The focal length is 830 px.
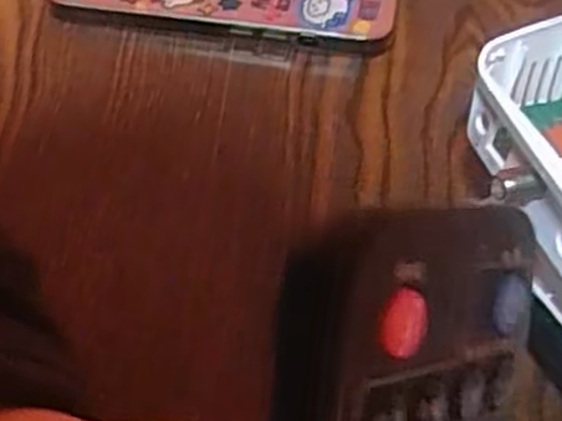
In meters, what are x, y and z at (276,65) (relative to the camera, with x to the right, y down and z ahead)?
(-0.002, -0.057, 0.327)

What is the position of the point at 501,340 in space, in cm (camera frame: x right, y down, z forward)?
(2.9, 1.8, 11.7)

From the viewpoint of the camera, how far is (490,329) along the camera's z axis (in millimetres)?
115

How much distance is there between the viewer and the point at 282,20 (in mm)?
325

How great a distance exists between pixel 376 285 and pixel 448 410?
21mm

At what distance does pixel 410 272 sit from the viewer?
3.82 inches

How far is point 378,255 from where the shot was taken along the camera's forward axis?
0.326ft

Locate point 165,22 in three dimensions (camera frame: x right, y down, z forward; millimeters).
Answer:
(-47, -76, 330)

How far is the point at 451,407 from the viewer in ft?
0.357

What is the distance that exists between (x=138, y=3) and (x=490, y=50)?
15.0 centimetres

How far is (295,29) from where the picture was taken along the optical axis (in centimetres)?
32.5

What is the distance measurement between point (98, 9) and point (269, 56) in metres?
0.072

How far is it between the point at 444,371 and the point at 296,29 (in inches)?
9.33

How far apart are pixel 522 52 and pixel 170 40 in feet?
0.453

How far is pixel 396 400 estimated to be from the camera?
0.325ft

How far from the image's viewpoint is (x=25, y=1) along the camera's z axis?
345mm

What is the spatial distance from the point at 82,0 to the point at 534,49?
0.578ft

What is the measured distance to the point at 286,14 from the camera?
0.325 metres
